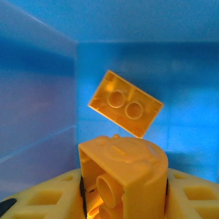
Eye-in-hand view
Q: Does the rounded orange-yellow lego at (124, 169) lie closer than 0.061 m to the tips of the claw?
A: yes
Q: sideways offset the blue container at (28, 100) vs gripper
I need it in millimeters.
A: Centering the tool tip on the blue container at (28, 100) calls for a sideways translation of 55 mm left.
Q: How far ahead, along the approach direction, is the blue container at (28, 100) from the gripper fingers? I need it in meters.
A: In the gripper's forward direction, the gap from the tips to the blue container at (28, 100) measures 0.027 m.
